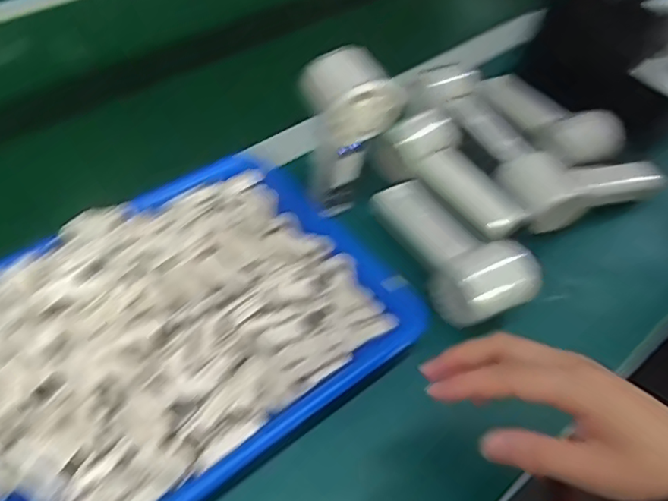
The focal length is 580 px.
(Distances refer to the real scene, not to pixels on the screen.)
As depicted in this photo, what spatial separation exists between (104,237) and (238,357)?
14.5 cm

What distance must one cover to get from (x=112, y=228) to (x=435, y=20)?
99.8 cm

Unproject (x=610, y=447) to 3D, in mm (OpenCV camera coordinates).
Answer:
(146, 105, 330)

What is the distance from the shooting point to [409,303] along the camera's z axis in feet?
1.58

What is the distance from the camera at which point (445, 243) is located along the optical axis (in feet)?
1.75

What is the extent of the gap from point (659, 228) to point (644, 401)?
31.0cm

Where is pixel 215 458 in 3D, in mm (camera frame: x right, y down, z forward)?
(-81, 140, 387)

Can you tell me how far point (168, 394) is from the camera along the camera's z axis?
1.319 ft

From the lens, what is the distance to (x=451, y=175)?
1.895 feet

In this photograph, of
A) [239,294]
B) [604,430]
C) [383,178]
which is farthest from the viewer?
[383,178]

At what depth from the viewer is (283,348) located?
1.486 feet

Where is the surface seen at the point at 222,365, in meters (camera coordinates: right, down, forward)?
(-0.084, 0.086, 0.426)

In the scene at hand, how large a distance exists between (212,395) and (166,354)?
4.5cm

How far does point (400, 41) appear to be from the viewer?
1392 millimetres

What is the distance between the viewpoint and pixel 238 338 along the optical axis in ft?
1.46

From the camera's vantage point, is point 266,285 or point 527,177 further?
point 527,177

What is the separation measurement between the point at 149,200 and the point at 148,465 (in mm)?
231

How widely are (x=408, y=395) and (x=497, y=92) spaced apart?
1.223 feet

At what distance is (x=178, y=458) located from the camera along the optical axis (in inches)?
14.87

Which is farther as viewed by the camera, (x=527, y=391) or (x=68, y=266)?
(x=68, y=266)

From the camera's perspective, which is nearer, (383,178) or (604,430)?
(604,430)

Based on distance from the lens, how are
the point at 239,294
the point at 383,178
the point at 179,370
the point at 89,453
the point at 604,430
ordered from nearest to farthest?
the point at 604,430, the point at 89,453, the point at 179,370, the point at 239,294, the point at 383,178

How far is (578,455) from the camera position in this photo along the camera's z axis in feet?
1.09
